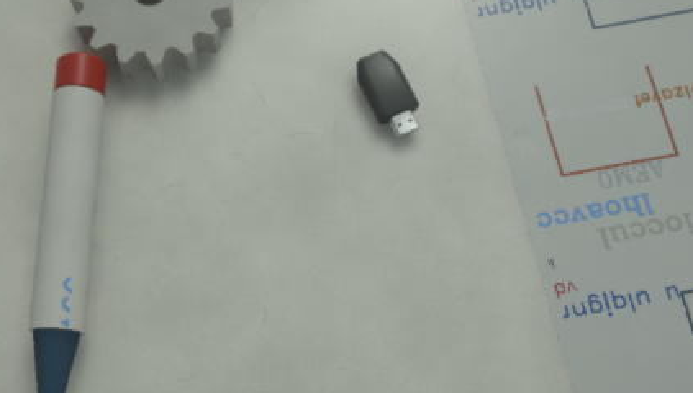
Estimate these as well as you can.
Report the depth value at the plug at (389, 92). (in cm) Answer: 25.2
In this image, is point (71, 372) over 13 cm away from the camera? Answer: yes
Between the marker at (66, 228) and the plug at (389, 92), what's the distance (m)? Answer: 0.111
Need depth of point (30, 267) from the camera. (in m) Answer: 0.231
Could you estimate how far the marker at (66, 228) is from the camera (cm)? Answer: 22.0
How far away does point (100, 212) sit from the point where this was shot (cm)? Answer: 23.9
